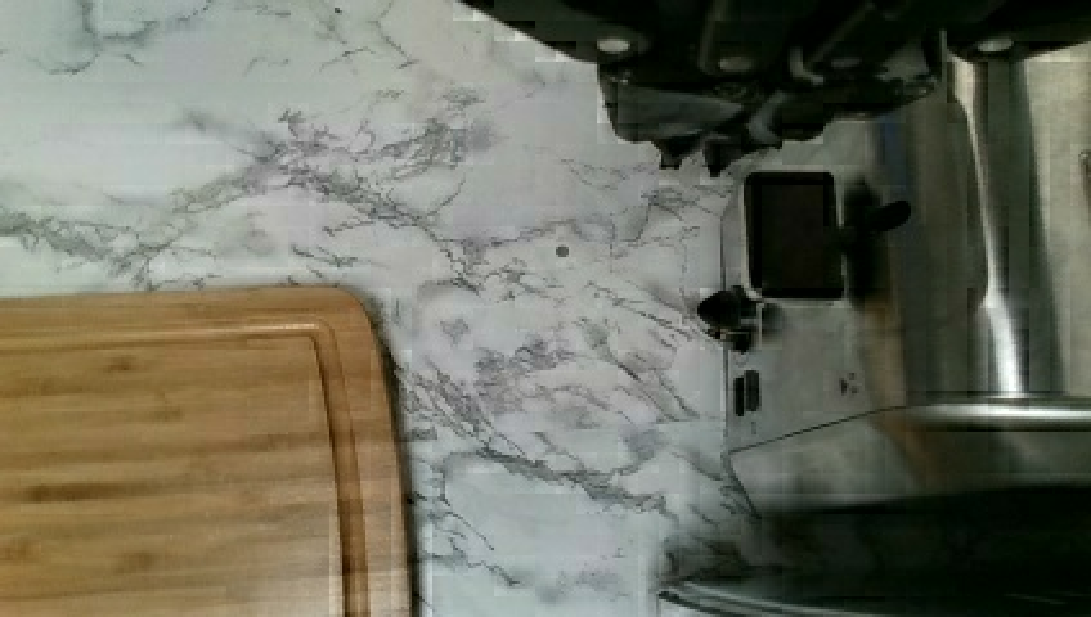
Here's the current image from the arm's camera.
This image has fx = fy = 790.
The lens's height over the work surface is 36.6 centimetres.
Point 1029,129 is 18.8 centimetres above the work surface.
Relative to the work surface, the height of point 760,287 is 15.9 centimetres.
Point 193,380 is 1.9 centimetres above the work surface.
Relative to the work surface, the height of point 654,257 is 0.0 centimetres.
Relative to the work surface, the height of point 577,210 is 0.0 centimetres.
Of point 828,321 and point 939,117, point 828,321 is lower.
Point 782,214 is 16.4 centimetres above the work surface.
